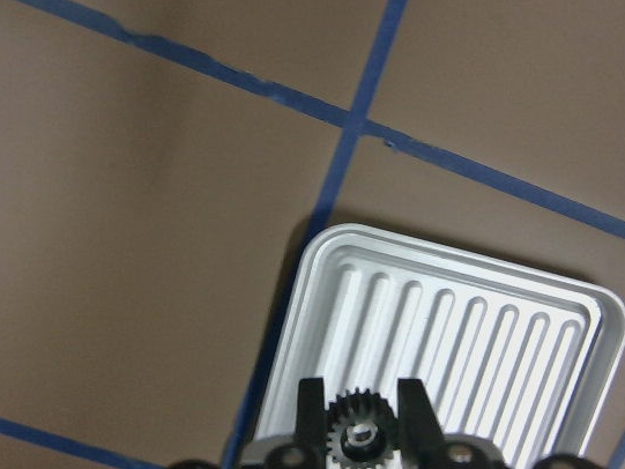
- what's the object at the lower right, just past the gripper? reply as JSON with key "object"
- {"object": "ridged silver metal tray"}
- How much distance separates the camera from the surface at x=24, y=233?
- 0.296 m
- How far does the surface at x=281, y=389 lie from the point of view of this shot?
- 0.323 m
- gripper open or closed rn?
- The gripper looks open, with a gap between its two dark fingers.
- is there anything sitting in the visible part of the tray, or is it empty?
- The visible part of the tray looks empty.
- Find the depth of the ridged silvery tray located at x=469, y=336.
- 0.322 m
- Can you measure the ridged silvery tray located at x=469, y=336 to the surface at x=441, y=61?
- 0.160 m
